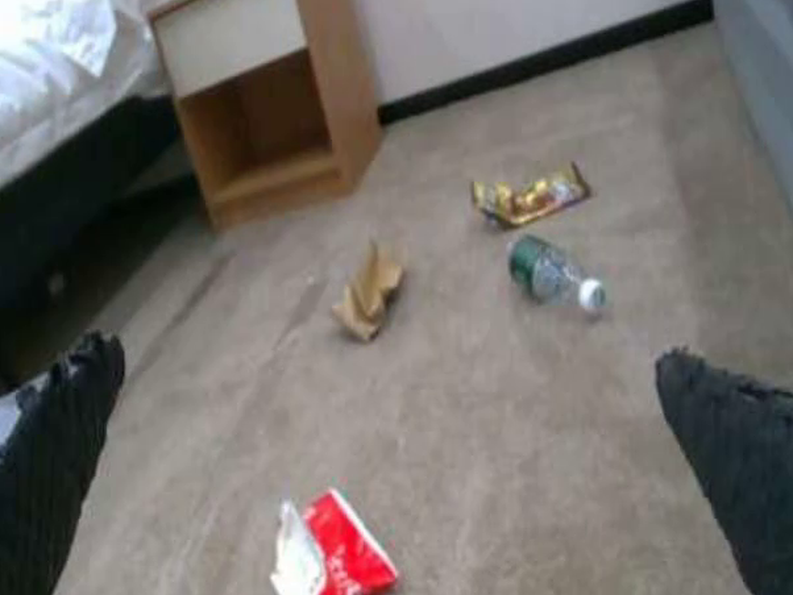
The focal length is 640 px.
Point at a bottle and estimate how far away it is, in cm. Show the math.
Location: (540, 266)
Opposite edges: (512, 246), (598, 314)
Span in the image = √((598 − 512)² + (314 − 246)²) = 110 px
Physical span ≈ 15.0 cm
Depth = focal length × physical span / span in the image = 640 × 15.0 / 110 = 87.3 cm
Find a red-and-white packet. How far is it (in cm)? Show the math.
Location: (329, 562)
Opposite edges: (272, 577), (366, 530)
Span in the image = √((366 − 272)² + (577 − 530)²) = 105 px
Physical span ≈ 11.4 cm
Depth = focal length × physical span / span in the image = 640 × 11.4 / 105 = 69.5 cm
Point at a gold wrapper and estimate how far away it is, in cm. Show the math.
Location: (514, 207)
Opposite edges: (474, 208), (588, 185)
Span in the image = √((588 − 474)² + (208 − 185)²) = 116 px
Physical span ≈ 20.0 cm
Depth = focal length × physical span / span in the image = 640 × 20.0 / 116 = 110.3 cm
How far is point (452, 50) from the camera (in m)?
1.712
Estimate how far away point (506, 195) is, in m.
1.137
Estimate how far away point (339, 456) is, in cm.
83.7
